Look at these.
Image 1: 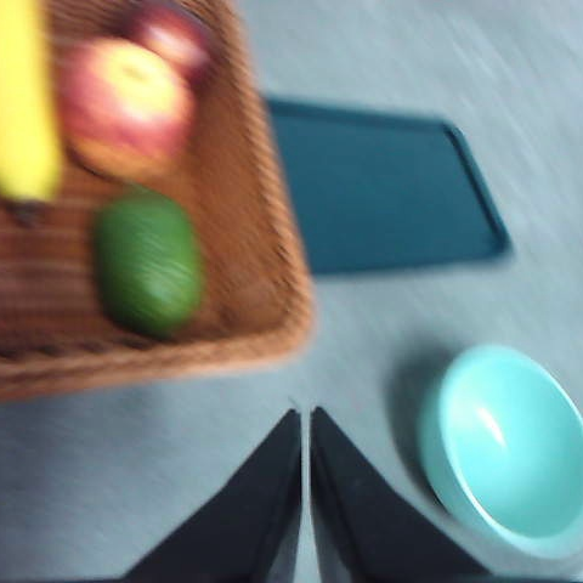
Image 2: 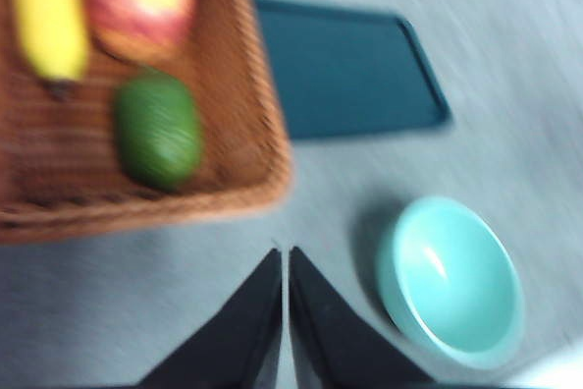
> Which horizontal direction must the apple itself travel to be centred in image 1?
Right
